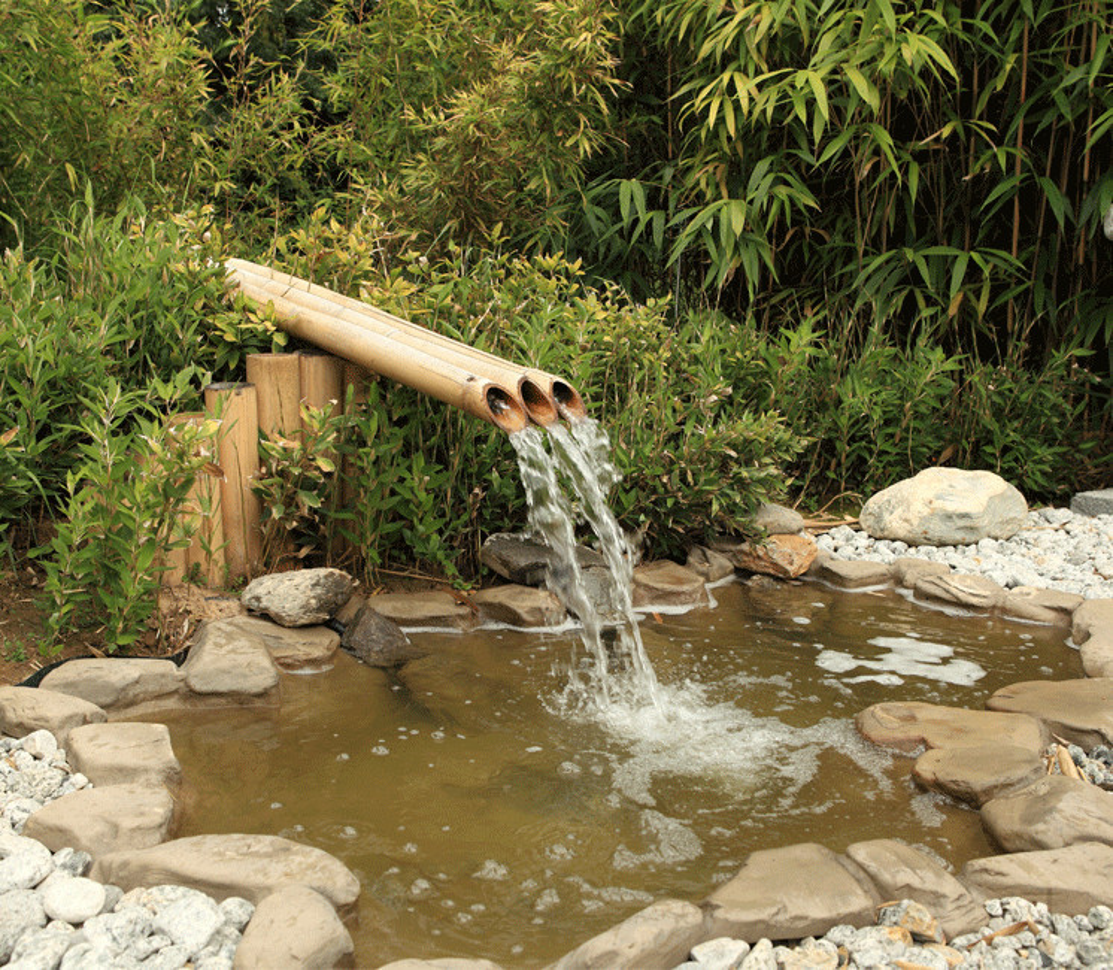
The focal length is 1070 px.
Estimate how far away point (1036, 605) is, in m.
3.938
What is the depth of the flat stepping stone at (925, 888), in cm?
208.2
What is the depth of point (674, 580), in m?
3.967
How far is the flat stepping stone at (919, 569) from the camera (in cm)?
427.0
